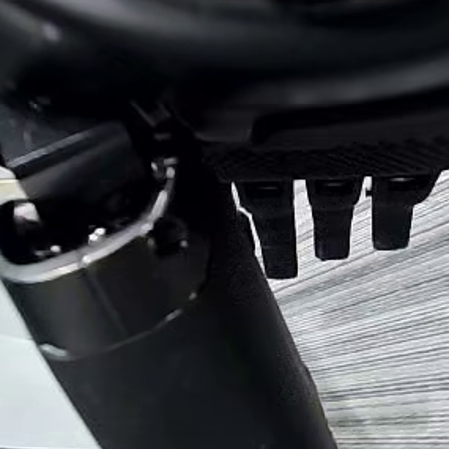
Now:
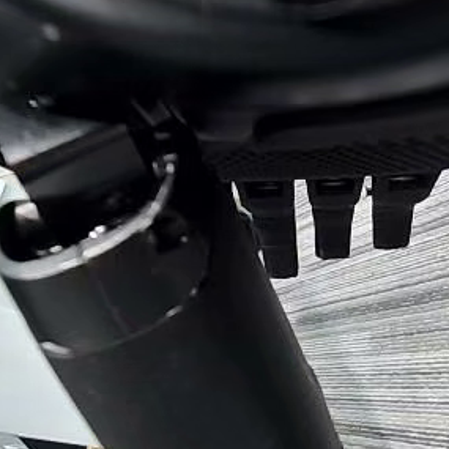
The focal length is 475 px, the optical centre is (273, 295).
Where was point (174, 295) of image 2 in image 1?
on the gripper
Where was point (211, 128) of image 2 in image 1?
on the gripper
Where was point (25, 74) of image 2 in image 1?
on the gripper
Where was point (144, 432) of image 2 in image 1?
on the gripper
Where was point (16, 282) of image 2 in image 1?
on the gripper
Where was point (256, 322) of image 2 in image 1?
on the gripper
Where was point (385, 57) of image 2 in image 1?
on the gripper
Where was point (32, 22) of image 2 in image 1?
on the gripper
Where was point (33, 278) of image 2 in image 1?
on the gripper
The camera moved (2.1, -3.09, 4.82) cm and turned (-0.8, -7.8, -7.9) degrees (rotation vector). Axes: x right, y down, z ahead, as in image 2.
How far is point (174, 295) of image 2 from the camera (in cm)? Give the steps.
In image 1: it moves with the camera, so can't triangulate
Estimated depth ≈ 5.8 cm
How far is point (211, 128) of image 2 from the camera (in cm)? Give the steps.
In image 1: it moves with the camera, so can't triangulate
Estimated depth ≈ 5.6 cm
